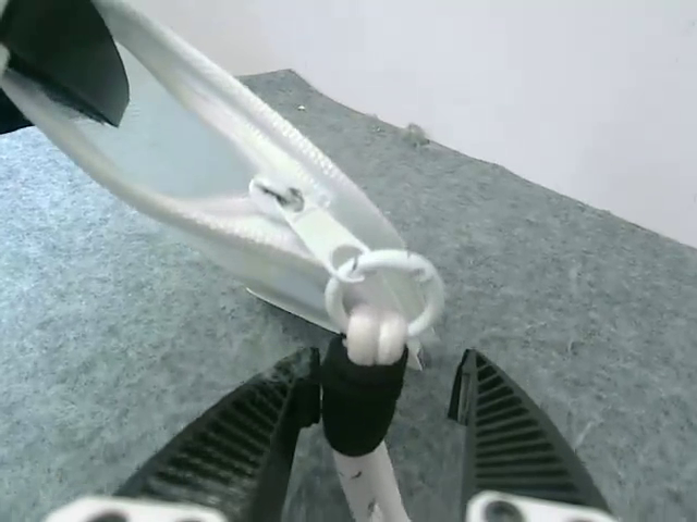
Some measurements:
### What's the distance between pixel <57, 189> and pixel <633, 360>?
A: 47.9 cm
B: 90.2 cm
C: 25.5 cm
A: 47.9 cm

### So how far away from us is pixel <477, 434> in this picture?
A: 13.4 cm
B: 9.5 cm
B: 9.5 cm

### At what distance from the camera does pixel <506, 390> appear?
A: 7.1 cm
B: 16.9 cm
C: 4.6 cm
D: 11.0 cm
D: 11.0 cm

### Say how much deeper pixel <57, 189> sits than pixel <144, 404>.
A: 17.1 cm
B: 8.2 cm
A: 17.1 cm

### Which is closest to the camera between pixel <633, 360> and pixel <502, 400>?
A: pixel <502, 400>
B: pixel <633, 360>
A: pixel <502, 400>

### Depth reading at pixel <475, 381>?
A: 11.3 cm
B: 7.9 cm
A: 11.3 cm

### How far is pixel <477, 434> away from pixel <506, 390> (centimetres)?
1.8 cm

